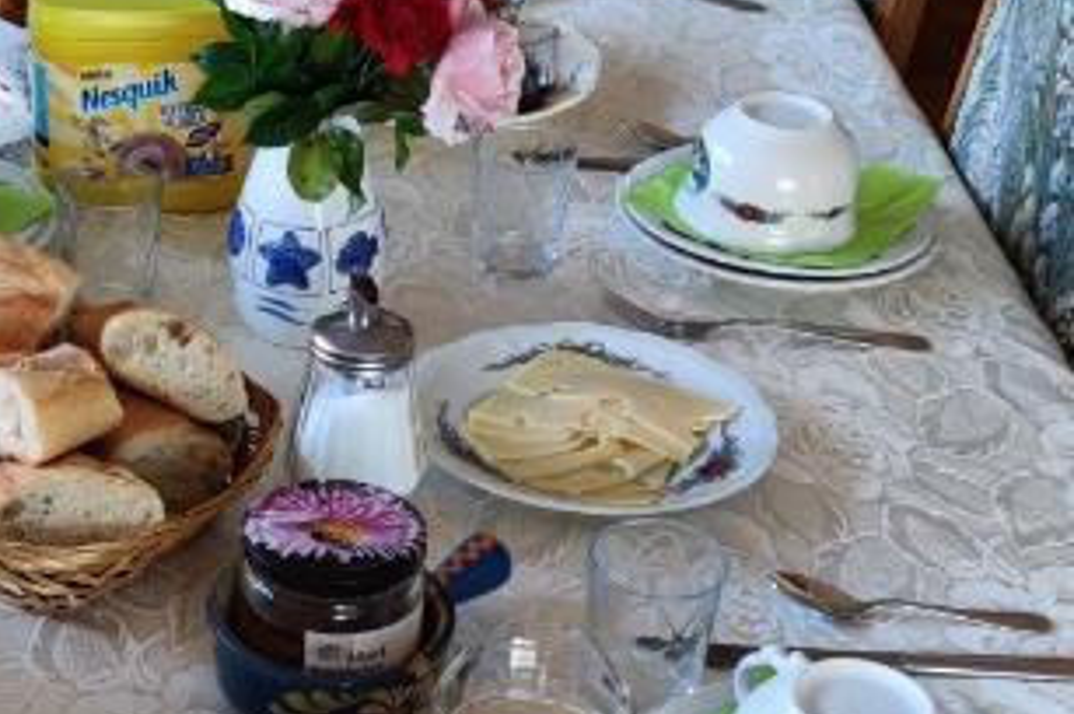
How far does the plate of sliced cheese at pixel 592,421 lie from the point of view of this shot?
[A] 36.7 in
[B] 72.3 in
[B]
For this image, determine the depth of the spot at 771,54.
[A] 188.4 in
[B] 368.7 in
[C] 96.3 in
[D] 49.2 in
[C]
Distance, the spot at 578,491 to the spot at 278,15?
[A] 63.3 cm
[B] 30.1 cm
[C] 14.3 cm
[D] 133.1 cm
[B]
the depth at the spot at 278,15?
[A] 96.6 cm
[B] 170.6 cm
[B]
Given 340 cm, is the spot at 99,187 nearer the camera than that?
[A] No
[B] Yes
[B]
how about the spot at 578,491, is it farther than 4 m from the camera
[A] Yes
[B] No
[B]
